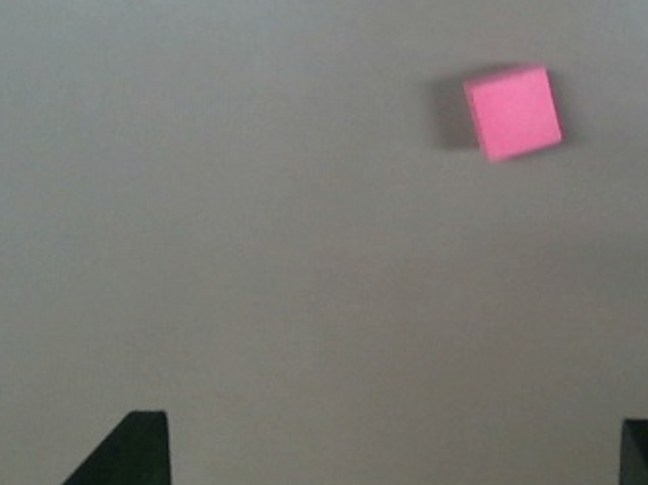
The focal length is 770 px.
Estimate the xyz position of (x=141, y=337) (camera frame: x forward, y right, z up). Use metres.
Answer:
(0.714, -0.156, -0.081)

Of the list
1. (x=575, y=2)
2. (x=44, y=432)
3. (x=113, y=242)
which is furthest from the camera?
(x=44, y=432)

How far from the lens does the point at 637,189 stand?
2.088 feet

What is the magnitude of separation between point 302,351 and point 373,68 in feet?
0.848

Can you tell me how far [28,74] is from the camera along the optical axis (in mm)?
655

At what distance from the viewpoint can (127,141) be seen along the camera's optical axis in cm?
66.5

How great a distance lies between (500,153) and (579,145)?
0.317 feet

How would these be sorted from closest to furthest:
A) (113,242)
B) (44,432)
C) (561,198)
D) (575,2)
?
(575,2), (561,198), (113,242), (44,432)

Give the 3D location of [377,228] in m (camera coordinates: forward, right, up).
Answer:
(0.667, 0.047, 0.012)

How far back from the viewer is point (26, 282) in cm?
70.8

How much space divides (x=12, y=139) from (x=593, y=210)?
1.616 ft

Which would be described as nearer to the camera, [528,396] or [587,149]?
[587,149]

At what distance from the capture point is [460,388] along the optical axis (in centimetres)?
70.3

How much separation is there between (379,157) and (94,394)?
33.2 centimetres

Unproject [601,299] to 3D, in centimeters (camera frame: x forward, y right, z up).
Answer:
(66.8, 24.8, -5.3)

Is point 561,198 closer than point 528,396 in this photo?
Yes

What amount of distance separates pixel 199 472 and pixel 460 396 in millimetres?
249

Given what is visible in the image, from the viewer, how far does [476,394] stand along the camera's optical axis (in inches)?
27.71

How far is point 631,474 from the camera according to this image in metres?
0.140

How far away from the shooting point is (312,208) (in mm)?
667

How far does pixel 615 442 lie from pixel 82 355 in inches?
19.28

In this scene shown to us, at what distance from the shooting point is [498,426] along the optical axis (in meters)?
0.711

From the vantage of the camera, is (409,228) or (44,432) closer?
(409,228)
